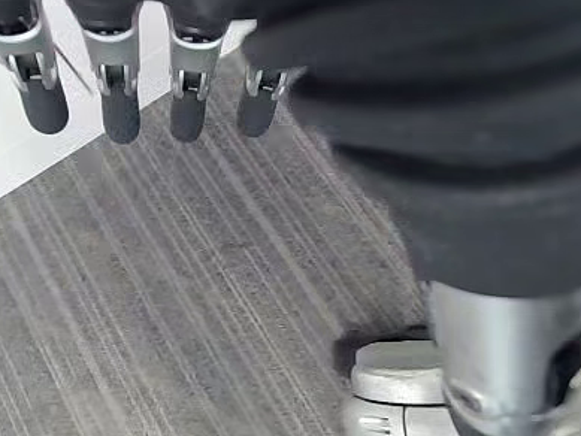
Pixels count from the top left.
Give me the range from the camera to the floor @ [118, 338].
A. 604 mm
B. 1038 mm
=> A
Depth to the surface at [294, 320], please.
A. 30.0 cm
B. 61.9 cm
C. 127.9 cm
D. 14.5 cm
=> B
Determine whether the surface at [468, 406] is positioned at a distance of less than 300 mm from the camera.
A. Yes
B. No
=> A
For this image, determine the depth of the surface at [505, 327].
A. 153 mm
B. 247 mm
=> A
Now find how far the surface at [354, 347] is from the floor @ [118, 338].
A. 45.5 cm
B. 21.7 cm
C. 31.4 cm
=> C
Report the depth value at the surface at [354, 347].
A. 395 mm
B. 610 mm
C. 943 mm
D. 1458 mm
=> B
